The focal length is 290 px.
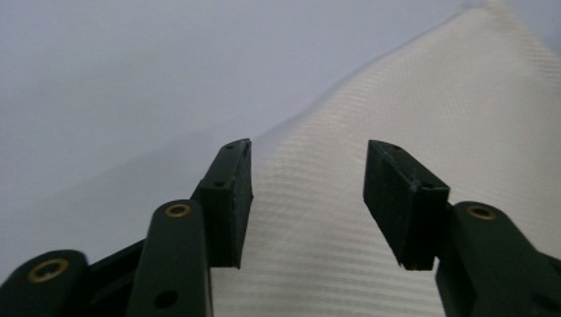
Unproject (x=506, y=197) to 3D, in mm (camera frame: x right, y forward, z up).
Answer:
(147, 186, -25)

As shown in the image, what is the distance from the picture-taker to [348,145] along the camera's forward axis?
0.562 ft

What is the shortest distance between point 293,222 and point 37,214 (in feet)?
0.370

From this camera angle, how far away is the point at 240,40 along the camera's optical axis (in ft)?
0.592

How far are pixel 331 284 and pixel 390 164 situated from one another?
0.080 meters

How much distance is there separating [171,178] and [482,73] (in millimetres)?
239

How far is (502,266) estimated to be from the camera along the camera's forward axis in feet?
0.181

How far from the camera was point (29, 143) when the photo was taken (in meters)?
0.131

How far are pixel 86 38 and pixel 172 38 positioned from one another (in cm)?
4.5

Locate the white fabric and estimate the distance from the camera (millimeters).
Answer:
[412, 99], 197 millimeters

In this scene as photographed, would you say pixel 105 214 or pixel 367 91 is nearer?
pixel 105 214

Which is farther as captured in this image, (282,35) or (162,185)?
(282,35)

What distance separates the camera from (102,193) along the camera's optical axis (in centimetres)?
13.0

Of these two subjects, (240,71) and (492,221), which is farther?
(240,71)

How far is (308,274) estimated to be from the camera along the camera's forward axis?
0.139 meters

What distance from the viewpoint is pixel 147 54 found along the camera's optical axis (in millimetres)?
162

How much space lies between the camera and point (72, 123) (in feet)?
0.455

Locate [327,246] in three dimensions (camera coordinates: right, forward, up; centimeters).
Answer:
(2.4, 14.5, -4.4)
